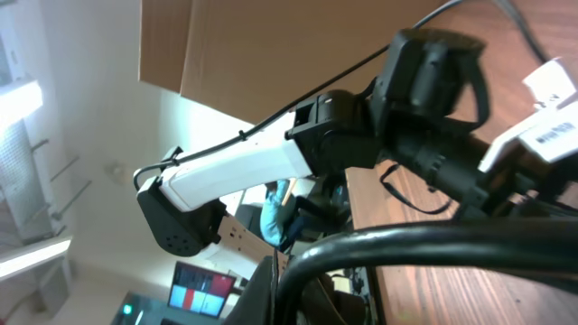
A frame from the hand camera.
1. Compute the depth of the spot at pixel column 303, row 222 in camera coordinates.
2.57 metres
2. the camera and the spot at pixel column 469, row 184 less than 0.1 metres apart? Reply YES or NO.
NO
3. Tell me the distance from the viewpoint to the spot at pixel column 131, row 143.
2.77 metres
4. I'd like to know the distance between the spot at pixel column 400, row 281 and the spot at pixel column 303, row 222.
2.09 metres
